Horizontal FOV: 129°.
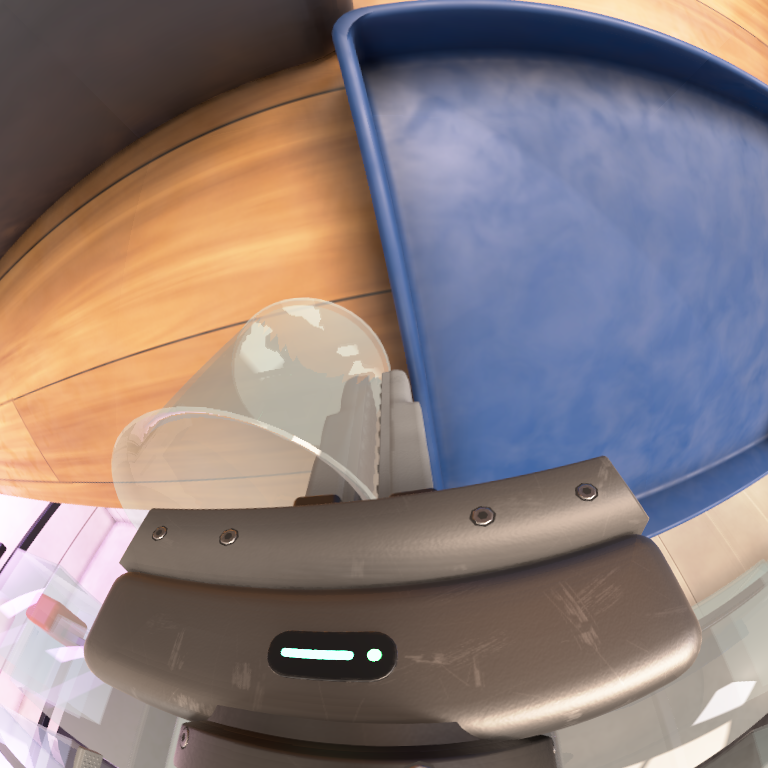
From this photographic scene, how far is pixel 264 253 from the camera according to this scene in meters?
0.190

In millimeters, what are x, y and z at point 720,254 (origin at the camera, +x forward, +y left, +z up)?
(165, -271, 104)

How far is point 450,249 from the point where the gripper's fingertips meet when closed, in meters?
0.094

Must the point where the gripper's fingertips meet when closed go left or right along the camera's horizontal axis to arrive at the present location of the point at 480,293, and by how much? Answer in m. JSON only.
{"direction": "right", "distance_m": 0.059}

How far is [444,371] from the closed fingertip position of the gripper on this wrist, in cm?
7.7

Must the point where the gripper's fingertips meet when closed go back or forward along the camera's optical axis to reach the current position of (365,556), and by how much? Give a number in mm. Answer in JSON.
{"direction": "back", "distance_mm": 99}

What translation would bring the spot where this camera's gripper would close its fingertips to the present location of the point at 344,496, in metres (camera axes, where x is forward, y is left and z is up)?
(-0.067, 0.008, -0.025)

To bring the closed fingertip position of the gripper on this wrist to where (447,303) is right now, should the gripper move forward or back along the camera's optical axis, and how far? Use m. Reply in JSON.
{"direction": "forward", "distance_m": 0.044}

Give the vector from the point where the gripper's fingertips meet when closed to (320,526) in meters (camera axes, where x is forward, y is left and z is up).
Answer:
(-0.092, 0.010, -0.023)

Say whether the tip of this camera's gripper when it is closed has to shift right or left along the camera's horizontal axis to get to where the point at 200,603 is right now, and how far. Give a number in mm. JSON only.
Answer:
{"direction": "left", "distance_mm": 30}

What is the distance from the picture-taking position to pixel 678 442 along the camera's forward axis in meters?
0.249

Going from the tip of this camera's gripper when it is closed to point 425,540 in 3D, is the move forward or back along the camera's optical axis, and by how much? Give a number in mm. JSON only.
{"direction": "back", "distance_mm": 99}

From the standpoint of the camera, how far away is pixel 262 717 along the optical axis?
26mm

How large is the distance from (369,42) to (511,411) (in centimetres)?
24.3

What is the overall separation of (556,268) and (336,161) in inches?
5.72

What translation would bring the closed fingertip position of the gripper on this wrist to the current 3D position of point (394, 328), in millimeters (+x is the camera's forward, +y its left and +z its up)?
(60, -9, 39)

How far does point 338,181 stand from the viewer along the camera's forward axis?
0.560 feet

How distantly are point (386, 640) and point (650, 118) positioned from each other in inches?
11.46

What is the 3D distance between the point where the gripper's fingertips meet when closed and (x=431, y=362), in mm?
71

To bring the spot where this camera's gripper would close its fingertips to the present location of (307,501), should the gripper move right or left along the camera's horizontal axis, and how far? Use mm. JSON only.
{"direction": "left", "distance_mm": 17}
